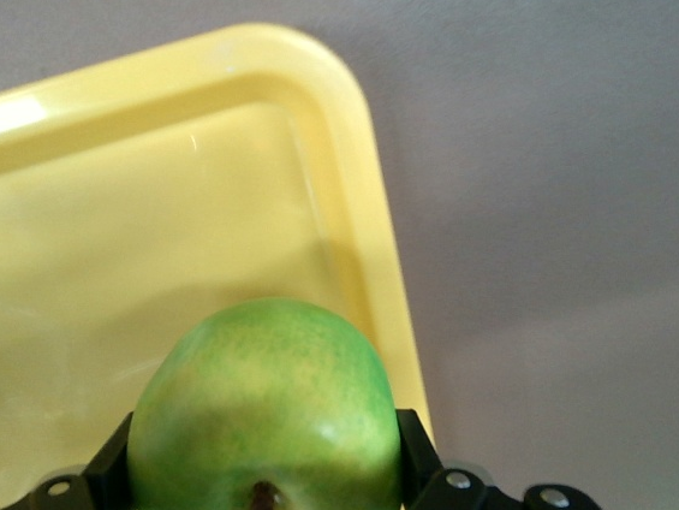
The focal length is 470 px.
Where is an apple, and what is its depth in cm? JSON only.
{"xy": [264, 432], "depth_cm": 10.9}
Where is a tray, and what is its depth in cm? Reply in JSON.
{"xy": [112, 201], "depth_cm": 17.9}
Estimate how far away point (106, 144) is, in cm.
17.1
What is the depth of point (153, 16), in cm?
16.2
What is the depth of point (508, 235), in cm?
20.3
